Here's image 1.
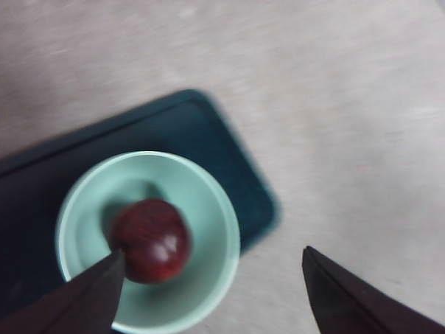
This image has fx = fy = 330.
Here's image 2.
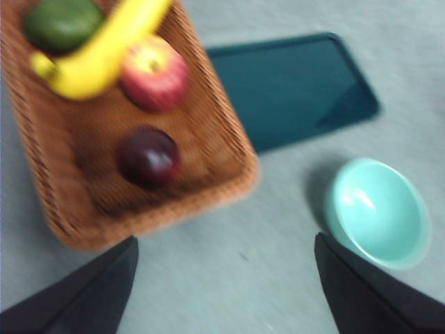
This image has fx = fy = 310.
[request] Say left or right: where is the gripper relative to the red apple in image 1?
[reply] right
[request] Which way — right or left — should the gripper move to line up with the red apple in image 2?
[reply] left
